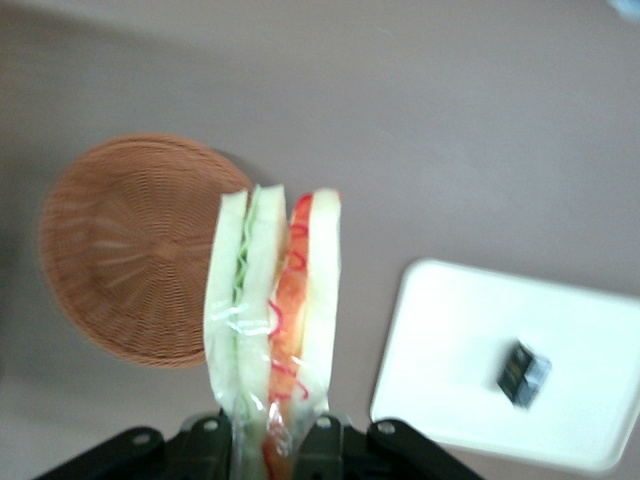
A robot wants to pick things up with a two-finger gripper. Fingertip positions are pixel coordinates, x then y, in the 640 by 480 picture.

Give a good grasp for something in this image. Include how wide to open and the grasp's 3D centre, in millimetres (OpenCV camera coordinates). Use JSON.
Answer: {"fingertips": [[507, 402], [535, 345]], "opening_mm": 88, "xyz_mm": [265, 172, 515]}

